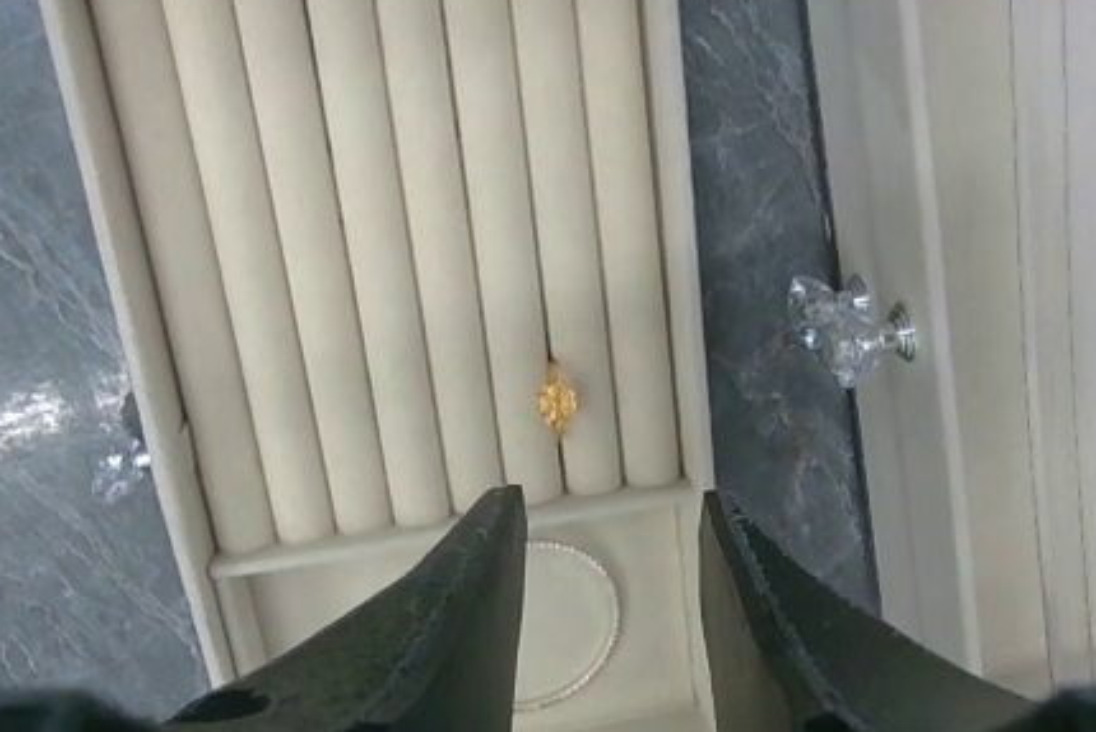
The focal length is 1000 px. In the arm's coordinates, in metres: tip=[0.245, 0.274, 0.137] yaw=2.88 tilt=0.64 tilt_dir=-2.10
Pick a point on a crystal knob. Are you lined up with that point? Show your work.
Crystal knob: at (837, 322)
Where the gripper would land, going straight down: (531, 348)
Gap right in the image ~ 0.066 m
Gap up in the image ~ 0.012 m
Image right, in the arm's axes = (cos(yaw), sin(yaw)) = (cos(2.88), sin(2.88)) = (-0.966, 0.259)
Image up, in the arm's axes = (-sin(yaw), cos(yaw)) = (-0.259, -0.966)
Move = gap right * image right + gap up * image up = 0.066 * (-0.966, 0.259) + 0.012 * (-0.259, -0.966) = (-0.067, 0.006) m
Target = tip + move = (0.245, 0.274) + (-0.067, 0.006) = (0.178, 0.280) m
Distance to move = sqrt((-0.067)**2 + 0.006**2) = 0.067 m
Lined up (within 0.02 m)? 0.067 >= 0.02, so no
